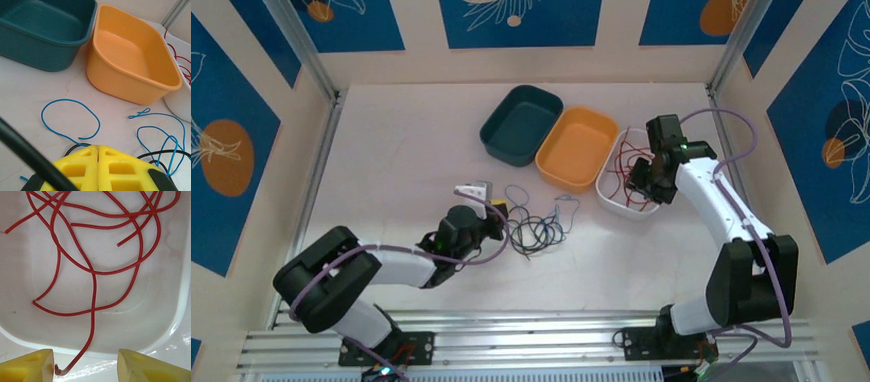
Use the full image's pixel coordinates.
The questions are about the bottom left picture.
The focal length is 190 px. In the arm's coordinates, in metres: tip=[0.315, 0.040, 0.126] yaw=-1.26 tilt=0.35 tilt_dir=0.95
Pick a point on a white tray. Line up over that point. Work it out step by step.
White tray: at (188, 249)
Where the gripper would land: (107, 305)
Offset right in the image ≈ 0.056 m
Offset up in the image ≈ 0.056 m
Image right, in the arm's axes = (cos(yaw), sin(yaw)) = (cos(-1.26), sin(-1.26)) = (0.306, -0.952)
Image up, in the arm's axes = (-sin(yaw), cos(yaw)) = (0.952, 0.306)
Move = offset right · image right + offset up · image up = 0.056 · (0.306, -0.952) + 0.056 · (0.952, 0.306) = (0.070, -0.036) m
Goal = tip + move = (0.315, 0.040) + (0.070, -0.036) = (0.385, 0.004) m
Length of the move = √(0.070² + (-0.036)²) = 0.079 m
Already lined up (within 0.02 m)? 0.079 ≥ 0.02, so no
